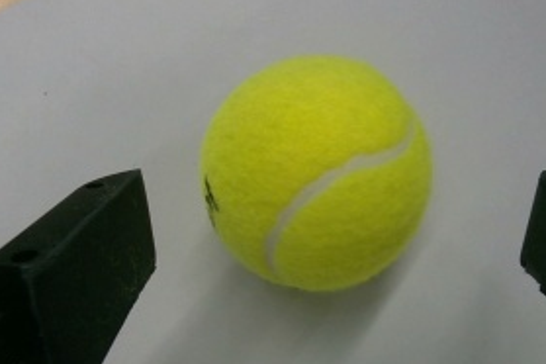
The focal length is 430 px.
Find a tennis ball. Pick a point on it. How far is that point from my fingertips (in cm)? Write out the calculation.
Where the fingertips would meet: pixel (329, 208), depth ≈ 10.8 cm
Tennis ball: pixel (318, 163), depth ≈ 9.4 cm
Forward = object depth − fingertip depth = 9.4 − 10.8 = -1.4 cm
Right of the fingertips ≈ -0.3 cm
Down from the fingertips ≈ -0.9 cm
Distance = √(forward² + right² + down²) = √((-1.4)² + (-0.3)² + (-0.9)²) = 1.7 cm
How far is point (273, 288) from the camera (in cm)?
14.2
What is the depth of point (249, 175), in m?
0.10
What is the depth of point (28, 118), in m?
0.16
